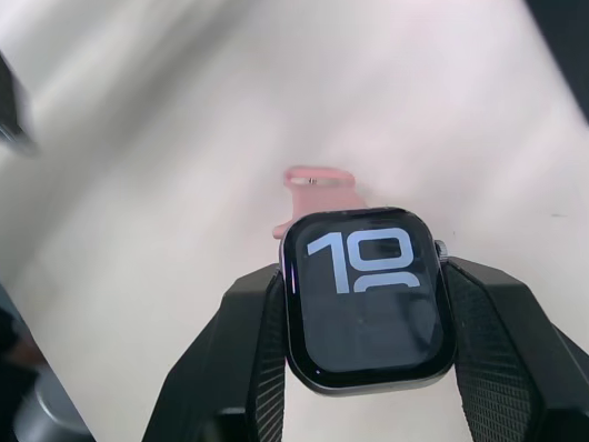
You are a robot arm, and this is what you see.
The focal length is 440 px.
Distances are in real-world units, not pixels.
I'm wondering how far the point at (x=122, y=245) is from the point at (x=199, y=132).
Answer:
0.072 metres
The point at (x=261, y=340): more than 0.2 metres from the lens or not?
Answer:
no
How far apart, point to point, are the point at (x=537, y=319) and the point at (x=102, y=192)?
Answer:
0.239 metres
The point at (x=537, y=319) is how far from the camera?
Answer:
0.066 metres
